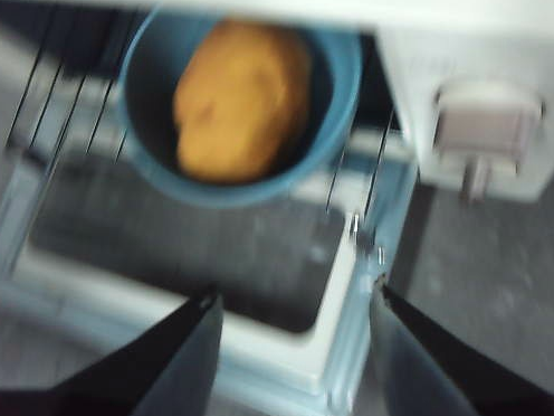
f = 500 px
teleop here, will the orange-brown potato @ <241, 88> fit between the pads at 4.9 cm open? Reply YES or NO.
NO

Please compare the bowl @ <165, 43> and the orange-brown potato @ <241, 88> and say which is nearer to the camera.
the orange-brown potato

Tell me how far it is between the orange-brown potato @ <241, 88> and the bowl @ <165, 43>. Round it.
7 cm

